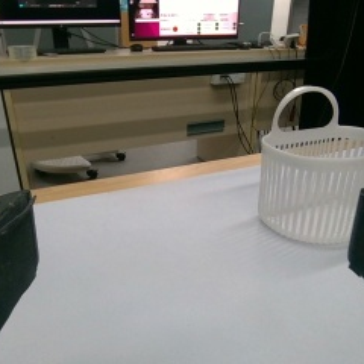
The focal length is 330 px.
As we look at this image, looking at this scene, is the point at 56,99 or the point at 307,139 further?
the point at 56,99

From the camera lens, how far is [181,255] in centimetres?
31.9

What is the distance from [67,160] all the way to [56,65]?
815 millimetres

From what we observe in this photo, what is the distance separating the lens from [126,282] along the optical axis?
281 millimetres

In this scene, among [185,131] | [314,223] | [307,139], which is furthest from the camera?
[185,131]

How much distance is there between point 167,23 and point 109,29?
1.077ft

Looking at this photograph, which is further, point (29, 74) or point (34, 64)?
point (34, 64)

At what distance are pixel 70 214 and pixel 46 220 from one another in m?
0.029

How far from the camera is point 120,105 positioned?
1.443m

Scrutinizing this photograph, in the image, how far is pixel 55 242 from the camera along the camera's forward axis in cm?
33.5

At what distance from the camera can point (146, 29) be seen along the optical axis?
1.673 m

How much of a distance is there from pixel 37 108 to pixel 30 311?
1.224m

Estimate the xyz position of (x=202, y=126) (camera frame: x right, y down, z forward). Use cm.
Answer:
(9.8, -27.6, 165.5)

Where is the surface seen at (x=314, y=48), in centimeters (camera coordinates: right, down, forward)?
(55.2, -56.3, 142.0)

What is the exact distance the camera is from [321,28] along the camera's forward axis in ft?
4.549

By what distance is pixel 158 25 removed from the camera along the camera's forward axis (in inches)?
66.26

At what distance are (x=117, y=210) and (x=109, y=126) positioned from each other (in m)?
1.132

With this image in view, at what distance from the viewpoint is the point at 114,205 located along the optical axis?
1.347 feet

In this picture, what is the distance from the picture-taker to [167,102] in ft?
5.007

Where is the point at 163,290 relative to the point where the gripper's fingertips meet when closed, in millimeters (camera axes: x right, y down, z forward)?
(-17, 83, 160)

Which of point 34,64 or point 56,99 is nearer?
point 34,64

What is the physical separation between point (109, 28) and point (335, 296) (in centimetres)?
184.1

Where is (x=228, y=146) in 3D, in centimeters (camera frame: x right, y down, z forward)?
(26.4, -20.7, 194.2)

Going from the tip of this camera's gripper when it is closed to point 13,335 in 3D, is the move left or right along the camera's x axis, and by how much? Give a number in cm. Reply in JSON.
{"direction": "left", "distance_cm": 12.1}

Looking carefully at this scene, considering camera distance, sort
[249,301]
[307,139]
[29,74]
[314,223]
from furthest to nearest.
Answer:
[29,74] → [307,139] → [314,223] → [249,301]

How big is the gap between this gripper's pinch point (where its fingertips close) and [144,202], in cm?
31.1

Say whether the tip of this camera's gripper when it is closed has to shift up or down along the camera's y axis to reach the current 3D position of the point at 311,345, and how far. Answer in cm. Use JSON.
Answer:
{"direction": "down", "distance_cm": 10.3}
